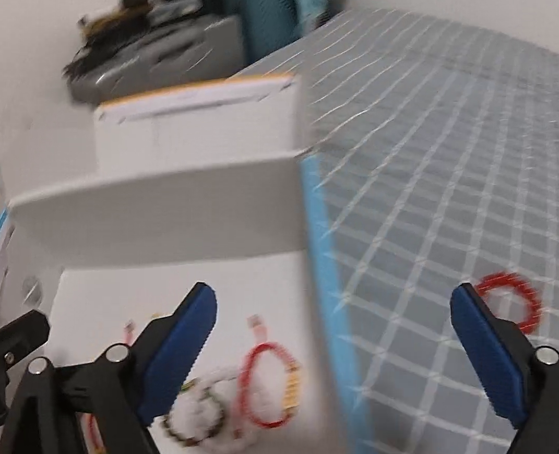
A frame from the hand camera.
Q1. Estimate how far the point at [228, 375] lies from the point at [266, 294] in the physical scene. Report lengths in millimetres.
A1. 85mm.

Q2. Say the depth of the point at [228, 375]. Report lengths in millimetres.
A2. 248mm.

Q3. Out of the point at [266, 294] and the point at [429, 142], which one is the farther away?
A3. The point at [429, 142].

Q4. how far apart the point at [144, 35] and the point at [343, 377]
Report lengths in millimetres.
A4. 823mm.

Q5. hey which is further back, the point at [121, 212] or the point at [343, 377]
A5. The point at [121, 212].

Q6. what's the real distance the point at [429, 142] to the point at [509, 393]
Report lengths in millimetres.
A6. 465mm.

